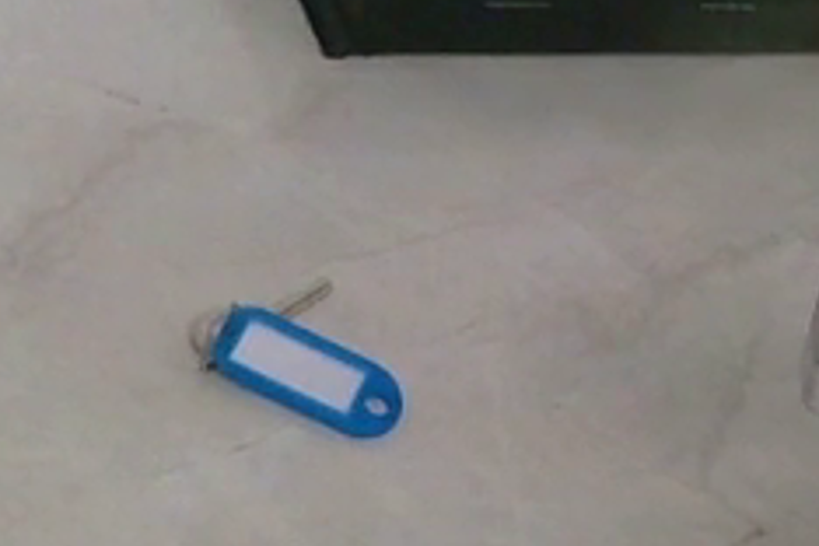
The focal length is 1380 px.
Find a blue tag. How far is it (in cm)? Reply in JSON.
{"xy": [285, 362], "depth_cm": 32.2}
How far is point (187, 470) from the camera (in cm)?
29.9
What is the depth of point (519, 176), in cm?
39.9
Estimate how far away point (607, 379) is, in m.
0.355
